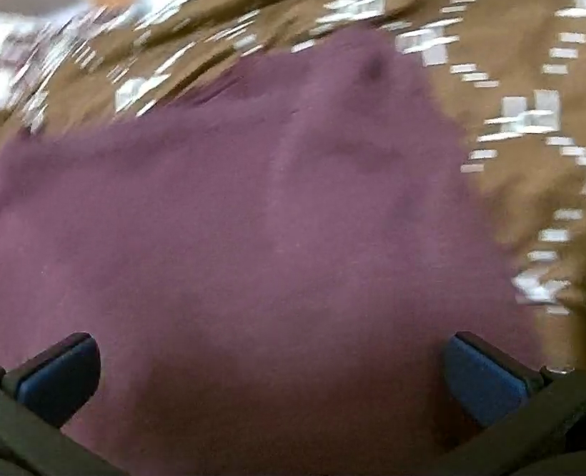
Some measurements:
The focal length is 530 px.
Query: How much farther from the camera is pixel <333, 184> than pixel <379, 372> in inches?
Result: 2.7
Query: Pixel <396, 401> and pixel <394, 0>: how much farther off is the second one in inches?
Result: 4.2
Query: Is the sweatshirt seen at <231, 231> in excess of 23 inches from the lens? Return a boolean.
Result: False
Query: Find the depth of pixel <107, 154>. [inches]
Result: 12.5
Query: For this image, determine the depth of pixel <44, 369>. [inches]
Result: 4.0
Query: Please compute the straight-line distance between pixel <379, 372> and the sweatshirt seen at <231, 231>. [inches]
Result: 4.3
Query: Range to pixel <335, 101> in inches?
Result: 10.7
